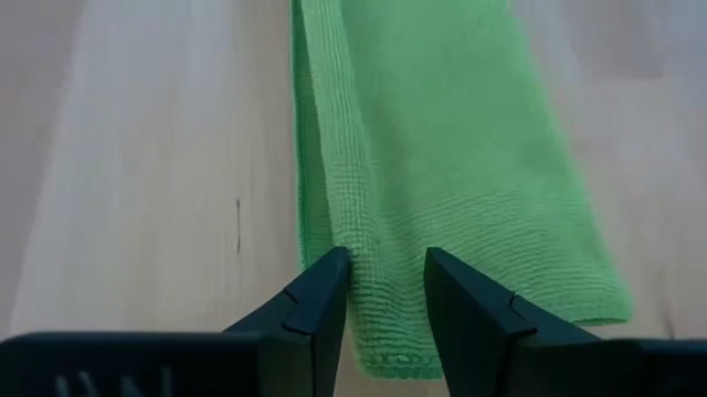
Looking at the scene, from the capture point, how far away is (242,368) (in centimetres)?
3.5

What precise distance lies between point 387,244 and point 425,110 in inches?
2.44

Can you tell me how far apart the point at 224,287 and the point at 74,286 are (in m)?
0.053

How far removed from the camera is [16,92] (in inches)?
5.86

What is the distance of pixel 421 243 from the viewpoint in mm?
130

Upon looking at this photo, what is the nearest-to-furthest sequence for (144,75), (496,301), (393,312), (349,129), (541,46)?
(496,301), (393,312), (349,129), (144,75), (541,46)

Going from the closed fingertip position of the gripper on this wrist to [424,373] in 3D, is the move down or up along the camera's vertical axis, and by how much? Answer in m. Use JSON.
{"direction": "down", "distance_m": 0.034}

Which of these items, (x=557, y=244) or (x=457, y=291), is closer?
(x=457, y=291)

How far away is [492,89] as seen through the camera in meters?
0.157

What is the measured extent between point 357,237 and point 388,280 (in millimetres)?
17

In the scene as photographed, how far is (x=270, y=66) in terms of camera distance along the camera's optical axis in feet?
0.536

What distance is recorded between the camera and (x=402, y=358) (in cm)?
10.6

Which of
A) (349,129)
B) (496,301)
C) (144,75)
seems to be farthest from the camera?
(144,75)

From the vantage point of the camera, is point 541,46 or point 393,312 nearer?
point 393,312

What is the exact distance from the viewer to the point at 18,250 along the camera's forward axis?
129 mm

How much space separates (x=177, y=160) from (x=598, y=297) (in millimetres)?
166

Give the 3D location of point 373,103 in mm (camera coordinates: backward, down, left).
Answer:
(-153, -42, -7)

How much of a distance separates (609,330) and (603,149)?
0.265 ft

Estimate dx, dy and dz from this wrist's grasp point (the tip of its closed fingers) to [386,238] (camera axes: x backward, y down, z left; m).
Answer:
(-0.020, -0.006, 0.000)

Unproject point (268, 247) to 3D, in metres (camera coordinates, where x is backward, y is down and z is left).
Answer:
(-0.137, 0.017, 0.034)

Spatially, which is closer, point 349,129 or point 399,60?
point 349,129

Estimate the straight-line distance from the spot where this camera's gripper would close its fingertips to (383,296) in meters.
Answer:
0.010

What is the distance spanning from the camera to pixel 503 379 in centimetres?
6.1

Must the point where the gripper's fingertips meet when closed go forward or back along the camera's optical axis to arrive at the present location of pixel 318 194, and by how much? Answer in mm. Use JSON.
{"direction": "forward", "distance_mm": 27}

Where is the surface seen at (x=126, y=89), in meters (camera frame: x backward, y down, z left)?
(-0.154, -0.049, 0.100)

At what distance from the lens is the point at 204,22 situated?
169 millimetres

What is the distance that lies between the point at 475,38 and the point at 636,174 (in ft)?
0.318
